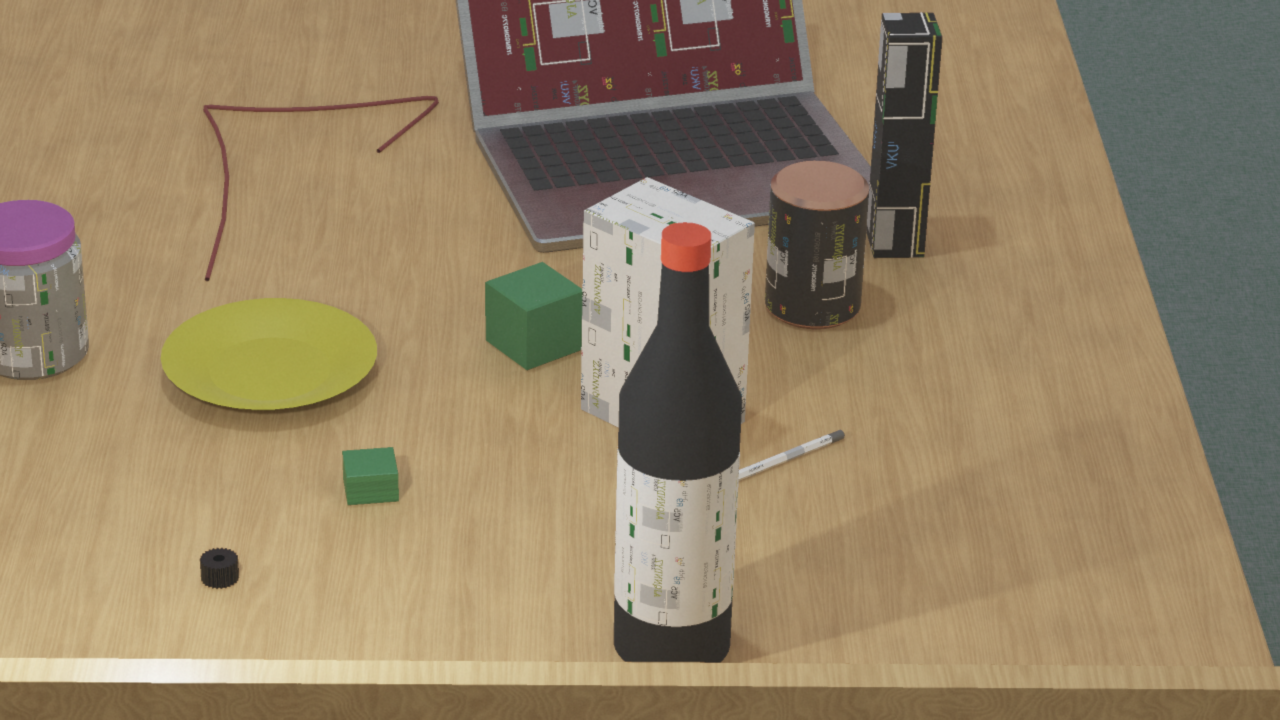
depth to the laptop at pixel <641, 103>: 8 ft.
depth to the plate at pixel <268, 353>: 7 ft.
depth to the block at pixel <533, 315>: 7 ft.
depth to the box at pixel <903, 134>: 8 ft.
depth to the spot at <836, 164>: 8 ft.
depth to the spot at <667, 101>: 8 ft.
